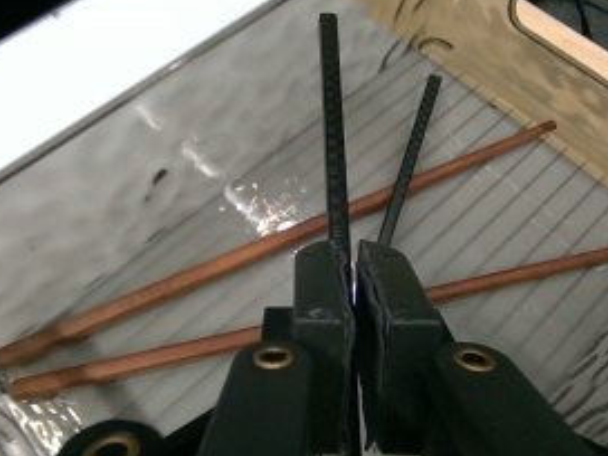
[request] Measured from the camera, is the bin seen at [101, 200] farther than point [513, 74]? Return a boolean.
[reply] False
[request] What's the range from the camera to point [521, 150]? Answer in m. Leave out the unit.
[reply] 0.222
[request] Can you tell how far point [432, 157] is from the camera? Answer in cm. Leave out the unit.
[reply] 22.2
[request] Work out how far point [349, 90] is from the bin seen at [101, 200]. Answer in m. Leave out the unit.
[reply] 0.128
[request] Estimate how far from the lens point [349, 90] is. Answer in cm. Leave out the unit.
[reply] 23.7
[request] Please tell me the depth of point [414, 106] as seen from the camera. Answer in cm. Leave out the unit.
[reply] 23.5
